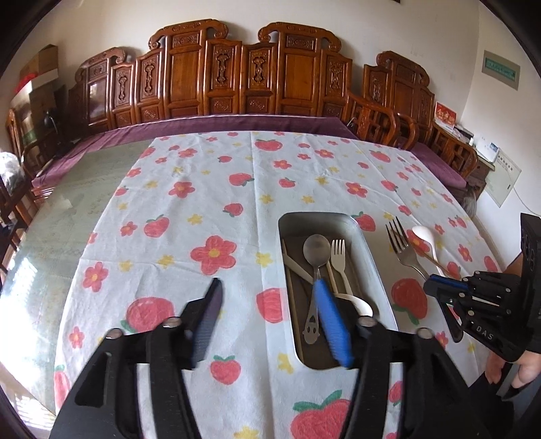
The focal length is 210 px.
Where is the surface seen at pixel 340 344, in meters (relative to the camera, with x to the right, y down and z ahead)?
(0.029, 0.048, 0.074)

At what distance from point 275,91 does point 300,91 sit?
0.15 metres

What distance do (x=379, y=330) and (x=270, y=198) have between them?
0.35m

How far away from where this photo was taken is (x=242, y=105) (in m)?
1.09

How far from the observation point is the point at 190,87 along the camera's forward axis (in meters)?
0.99

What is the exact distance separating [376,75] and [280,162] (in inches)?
48.98

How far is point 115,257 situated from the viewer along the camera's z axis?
0.905 ft

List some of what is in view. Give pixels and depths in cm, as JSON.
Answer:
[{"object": "metal tray", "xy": [372, 266], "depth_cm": 24.7}, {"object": "white plastic fork", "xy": [339, 258], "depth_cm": 30.0}, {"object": "strawberry-print cloth", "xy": [202, 202], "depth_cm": 37.8}, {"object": "metal spoon", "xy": [316, 252], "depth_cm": 29.3}]

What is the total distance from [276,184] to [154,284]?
30.3 centimetres

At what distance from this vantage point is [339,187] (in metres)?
0.45

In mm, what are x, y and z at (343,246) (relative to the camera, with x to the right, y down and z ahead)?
(111, 25, 303)

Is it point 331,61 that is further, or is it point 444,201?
point 331,61

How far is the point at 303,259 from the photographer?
0.30 m

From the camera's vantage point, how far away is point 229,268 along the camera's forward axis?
288 mm

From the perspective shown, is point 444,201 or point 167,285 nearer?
point 167,285

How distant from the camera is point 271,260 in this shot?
0.30 metres

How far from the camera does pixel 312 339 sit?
0.719 ft

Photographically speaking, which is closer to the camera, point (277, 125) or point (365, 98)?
point (277, 125)
